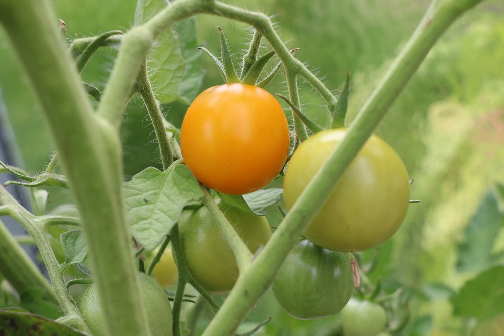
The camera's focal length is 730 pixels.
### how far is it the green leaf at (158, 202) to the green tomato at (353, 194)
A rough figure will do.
About 6 centimeters

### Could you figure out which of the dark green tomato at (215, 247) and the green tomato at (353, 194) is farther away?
The dark green tomato

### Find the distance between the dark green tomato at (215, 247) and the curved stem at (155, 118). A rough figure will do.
About 5 centimeters

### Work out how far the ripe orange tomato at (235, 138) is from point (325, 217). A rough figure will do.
About 4 centimeters

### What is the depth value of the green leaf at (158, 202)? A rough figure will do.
About 21 centimeters

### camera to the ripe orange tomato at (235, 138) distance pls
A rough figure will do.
About 22 centimeters

